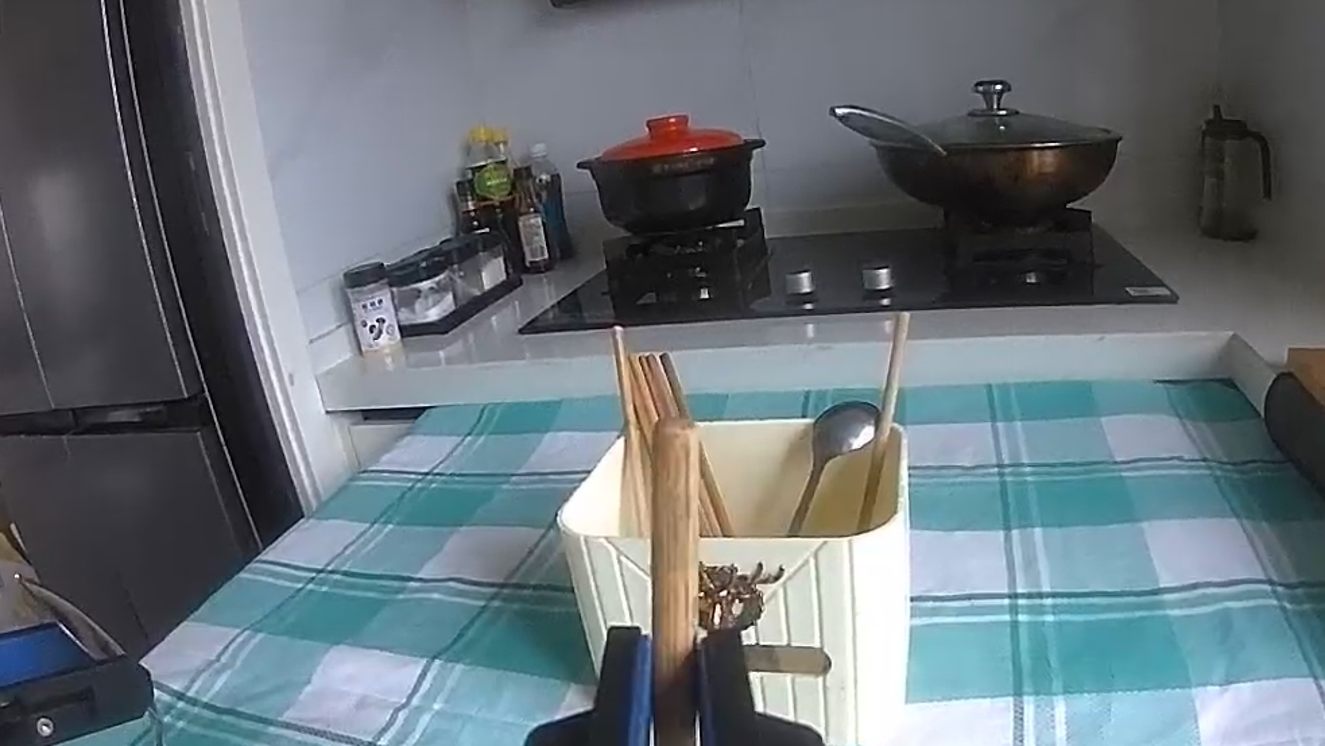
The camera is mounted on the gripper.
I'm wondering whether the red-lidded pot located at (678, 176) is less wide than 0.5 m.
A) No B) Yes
B
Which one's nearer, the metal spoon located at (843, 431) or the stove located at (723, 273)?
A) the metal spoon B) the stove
A
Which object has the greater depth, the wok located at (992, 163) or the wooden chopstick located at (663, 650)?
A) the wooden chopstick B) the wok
B
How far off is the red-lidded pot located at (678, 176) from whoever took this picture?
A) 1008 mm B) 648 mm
A
